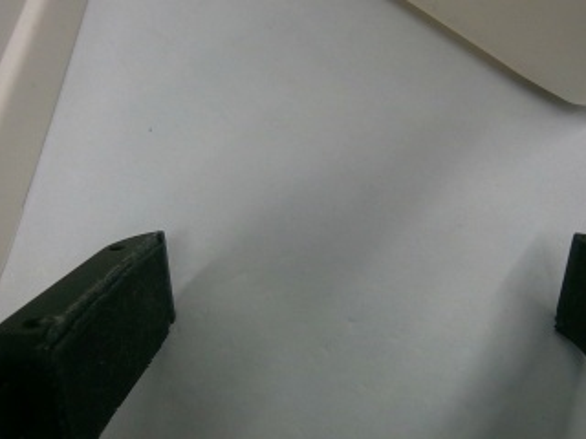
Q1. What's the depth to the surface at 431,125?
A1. The depth is 11.9 centimeters.

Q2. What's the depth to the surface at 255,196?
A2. The depth is 11.3 centimeters.

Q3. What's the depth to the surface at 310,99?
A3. The depth is 12.7 centimeters.

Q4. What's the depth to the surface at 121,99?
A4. The depth is 13.3 centimeters.

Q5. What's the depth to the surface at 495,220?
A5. The depth is 10.4 centimeters.

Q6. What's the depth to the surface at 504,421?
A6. The depth is 8.4 centimeters.

